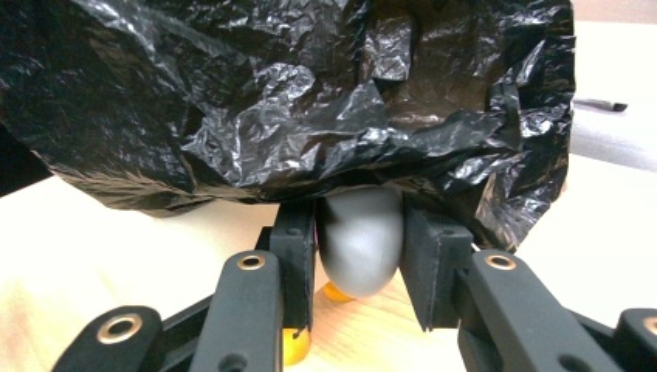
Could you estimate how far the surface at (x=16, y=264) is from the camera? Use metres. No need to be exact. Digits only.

0.34

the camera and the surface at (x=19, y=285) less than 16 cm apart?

no

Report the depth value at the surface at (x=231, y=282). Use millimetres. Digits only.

66

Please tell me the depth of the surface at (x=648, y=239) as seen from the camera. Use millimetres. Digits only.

318

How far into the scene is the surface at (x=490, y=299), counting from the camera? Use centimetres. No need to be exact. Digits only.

6

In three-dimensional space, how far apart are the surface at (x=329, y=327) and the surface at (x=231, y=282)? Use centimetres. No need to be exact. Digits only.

22

